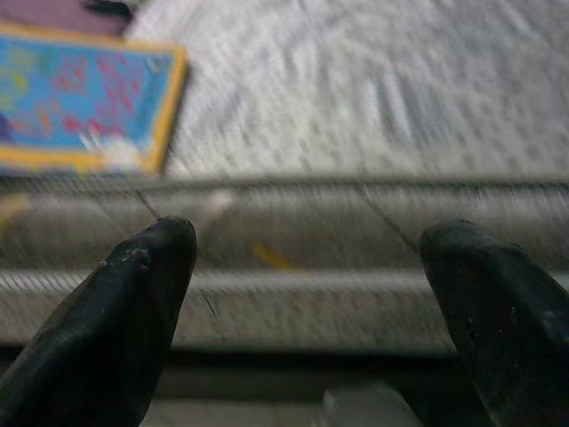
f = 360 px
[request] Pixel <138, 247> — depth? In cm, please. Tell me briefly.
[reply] Estimated at 7.3 centimetres.
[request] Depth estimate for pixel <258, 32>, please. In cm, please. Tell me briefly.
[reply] I'd say 39.4 centimetres.
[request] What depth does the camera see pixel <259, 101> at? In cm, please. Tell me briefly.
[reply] Roughly 30.4 centimetres.
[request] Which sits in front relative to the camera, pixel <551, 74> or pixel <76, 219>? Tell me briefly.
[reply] That's pixel <76, 219>.
